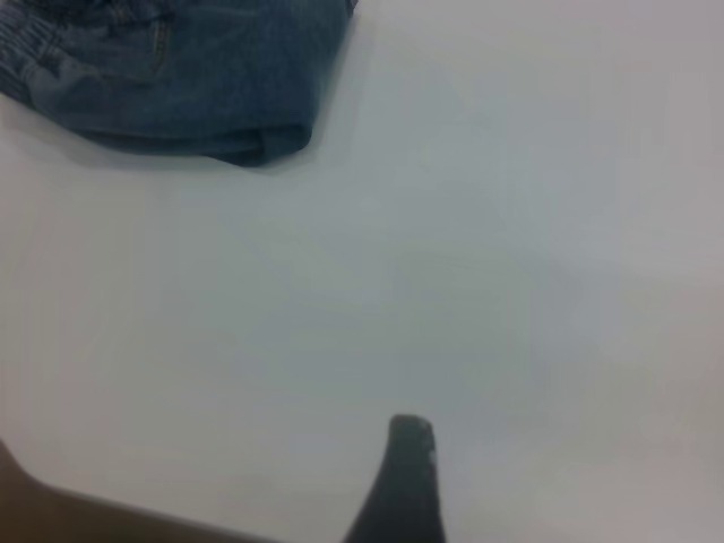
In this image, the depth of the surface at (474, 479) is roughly 0.381 meters.
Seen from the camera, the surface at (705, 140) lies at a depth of 0.493 meters.
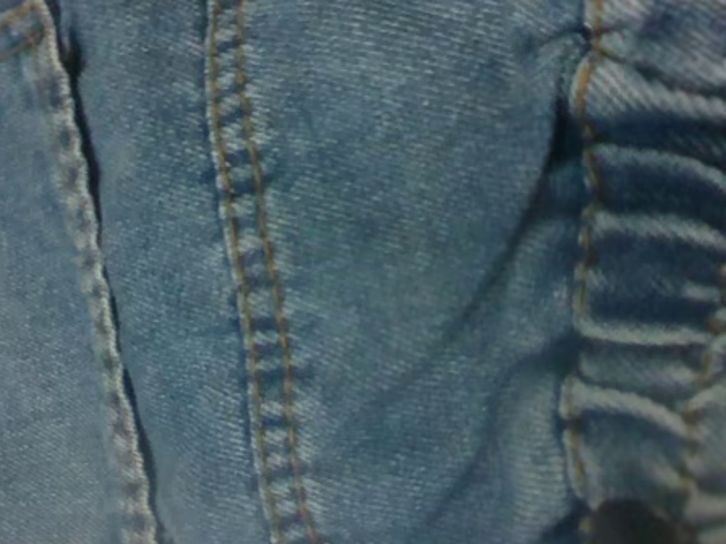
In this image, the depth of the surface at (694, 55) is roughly 0.116 meters.
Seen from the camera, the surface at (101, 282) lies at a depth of 0.168 meters.
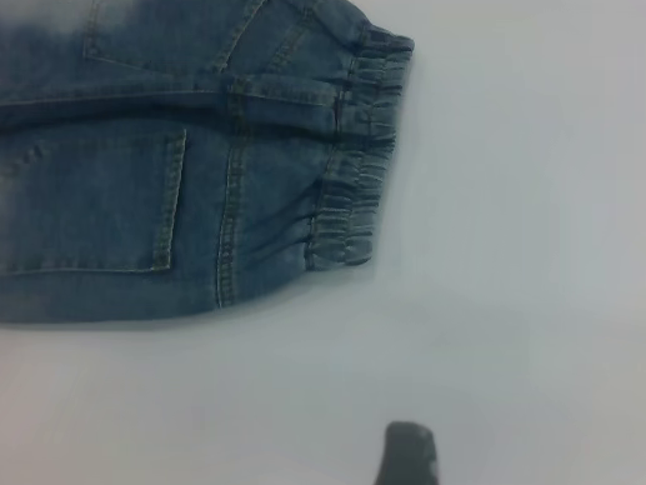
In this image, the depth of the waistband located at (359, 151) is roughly 0.501 meters.
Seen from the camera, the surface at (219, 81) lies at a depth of 0.521 meters.
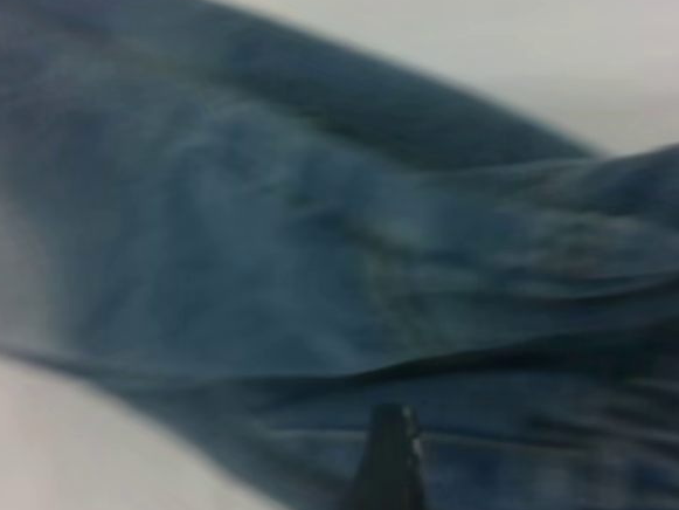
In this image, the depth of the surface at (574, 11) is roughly 0.235 meters.
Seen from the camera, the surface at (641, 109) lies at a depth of 0.219 meters.
